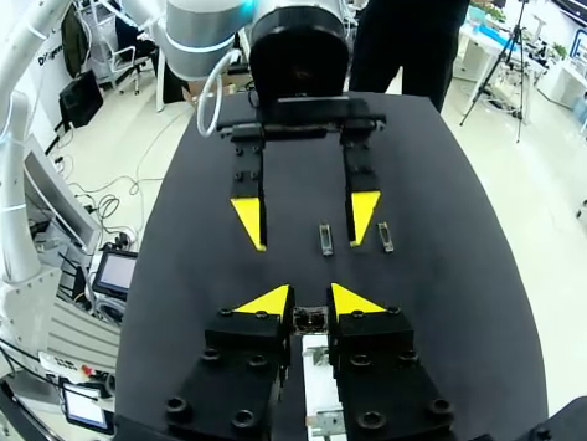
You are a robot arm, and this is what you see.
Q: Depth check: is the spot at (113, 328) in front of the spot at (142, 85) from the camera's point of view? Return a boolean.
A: True
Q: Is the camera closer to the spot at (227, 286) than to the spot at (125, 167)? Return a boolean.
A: True
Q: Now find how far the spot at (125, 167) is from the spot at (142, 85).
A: 1473 millimetres.
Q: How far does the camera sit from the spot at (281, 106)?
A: 185 millimetres.
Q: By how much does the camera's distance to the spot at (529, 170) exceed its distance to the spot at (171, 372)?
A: 1216 millimetres.
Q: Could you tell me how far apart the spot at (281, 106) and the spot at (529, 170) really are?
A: 2403 millimetres.
